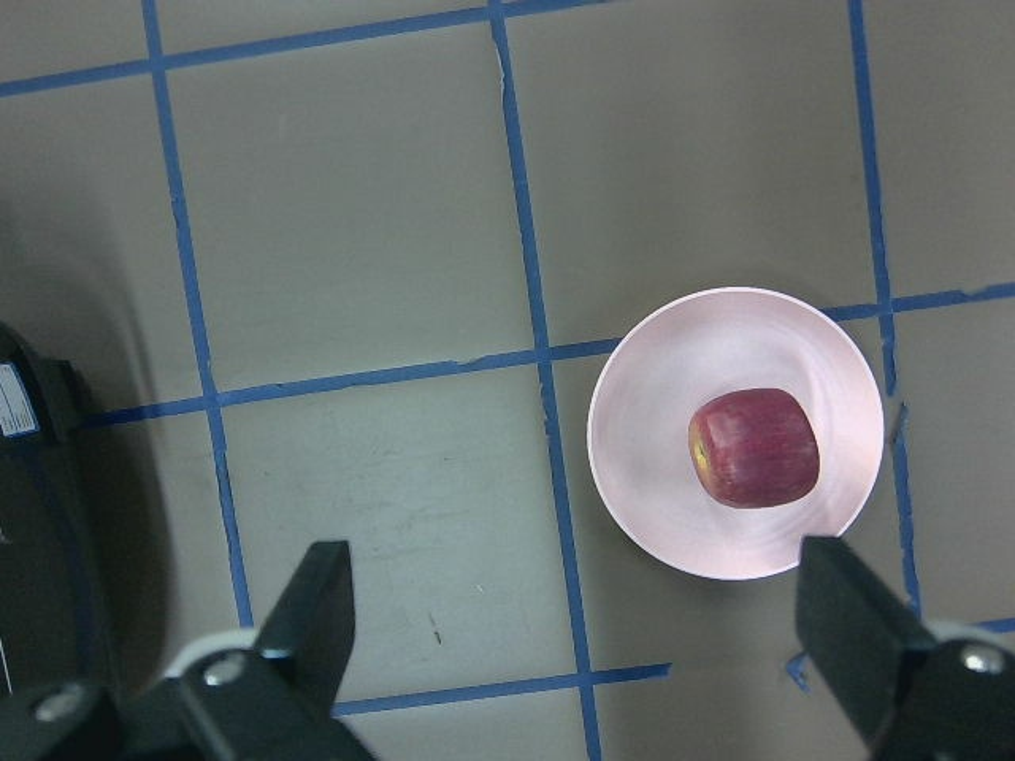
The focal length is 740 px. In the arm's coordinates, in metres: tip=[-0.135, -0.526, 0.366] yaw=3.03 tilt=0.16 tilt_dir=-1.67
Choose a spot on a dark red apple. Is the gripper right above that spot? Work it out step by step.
Dark red apple: pixel (757, 449)
Where the gripper would land: (550, 411)
Error right in the picture ≈ 0.122 m
Error up in the picture ≈ -0.018 m
Picture right, in the arm's axes = (cos(yaw), sin(yaw)) = (cos(3.03), sin(3.03)) = (-0.994, 0.111)
Picture up, in the arm's axes = (-sin(yaw), cos(yaw)) = (-0.111, -0.994)
Move = error right * picture right + error up * picture up = 0.122 * (-0.994, 0.111) + (-0.018) * (-0.111, -0.994) = (-0.119, 0.031) m
New position = tip + move = (-0.135, -0.526) + (-0.119, 0.031) = (-0.254, -0.495) m
Length of the move = sqrt((-0.119)^2 + 0.031^2) = 0.123 m
Lined up (within 0.02 m)? 0.123 >= 0.02, so no
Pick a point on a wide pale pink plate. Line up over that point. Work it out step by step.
Wide pale pink plate: pixel (658, 478)
Where the gripper would land: (550, 411)
Error right in the picture ≈ 0.075 m
Error up in the picture ≈ -0.047 m
Picture right, in the arm's axes = (cos(yaw), sin(yaw)) = (cos(3.03), sin(3.03)) = (-0.994, 0.111)
Picture up, in the arm's axes = (-sin(yaw), cos(yaw)) = (-0.111, -0.994)
Move = error right * picture right + error up * picture up = 0.075 * (-0.994, 0.111) + (-0.047) * (-0.111, -0.994) = (-0.069, 0.055) m
New position = tip + move = (-0.135, -0.526) + (-0.069, 0.055) = (-0.204, -0.471) m
Length of the move = sqrt((-0.069)^2 + 0.055^2) = 0.088 m
Lined up before the move (within 0.02 m)? 0.088 >= 0.02, so no
